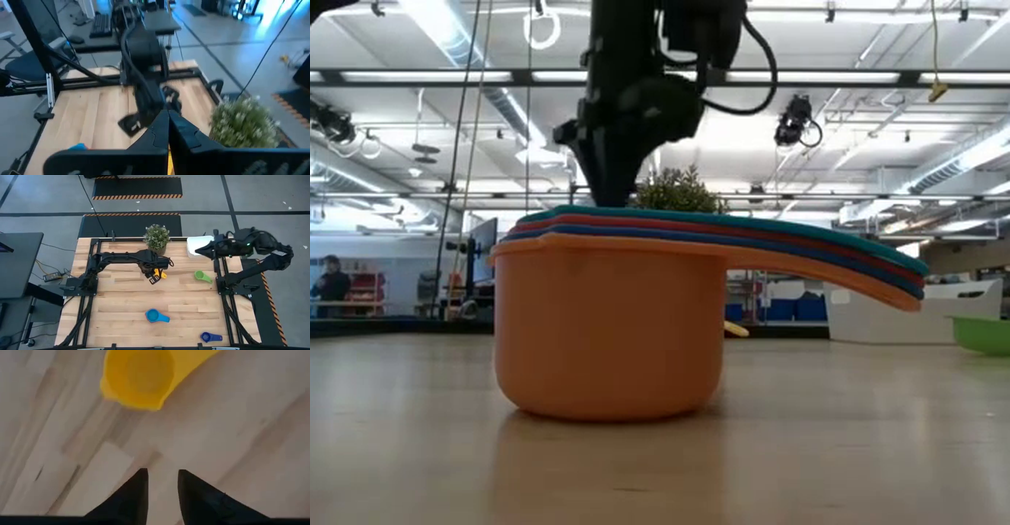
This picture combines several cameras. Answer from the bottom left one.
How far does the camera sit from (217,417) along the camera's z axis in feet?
0.69

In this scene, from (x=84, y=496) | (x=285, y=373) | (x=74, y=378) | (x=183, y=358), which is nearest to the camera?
(x=183, y=358)

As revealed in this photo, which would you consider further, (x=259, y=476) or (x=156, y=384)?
(x=259, y=476)

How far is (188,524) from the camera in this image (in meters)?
0.09

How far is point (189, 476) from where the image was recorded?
9.6 cm

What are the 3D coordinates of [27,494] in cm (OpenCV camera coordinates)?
(-18.0, 8.0, 26.9)

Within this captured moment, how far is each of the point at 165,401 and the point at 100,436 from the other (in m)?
0.09

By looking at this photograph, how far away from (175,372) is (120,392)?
52 mm

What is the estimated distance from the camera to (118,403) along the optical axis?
21.9 cm

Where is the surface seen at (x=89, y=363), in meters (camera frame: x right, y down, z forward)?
(-0.069, -0.078, 0.210)

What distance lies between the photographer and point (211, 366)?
199 millimetres

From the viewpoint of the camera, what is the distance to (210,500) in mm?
71

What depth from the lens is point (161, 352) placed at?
0.573 feet

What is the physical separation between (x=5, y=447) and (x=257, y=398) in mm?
306

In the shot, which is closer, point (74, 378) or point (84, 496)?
point (74, 378)

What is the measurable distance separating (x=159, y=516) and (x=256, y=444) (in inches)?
5.68

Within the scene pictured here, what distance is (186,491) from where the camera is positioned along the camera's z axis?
0.301ft

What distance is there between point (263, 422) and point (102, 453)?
0.593ft

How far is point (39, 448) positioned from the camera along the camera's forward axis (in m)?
0.25

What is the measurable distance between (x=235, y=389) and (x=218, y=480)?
101mm

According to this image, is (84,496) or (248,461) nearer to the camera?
(248,461)

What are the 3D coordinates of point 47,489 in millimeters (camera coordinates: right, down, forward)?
(-146, 71, 263)

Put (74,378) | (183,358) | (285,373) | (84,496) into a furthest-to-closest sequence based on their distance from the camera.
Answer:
(84,496)
(74,378)
(285,373)
(183,358)
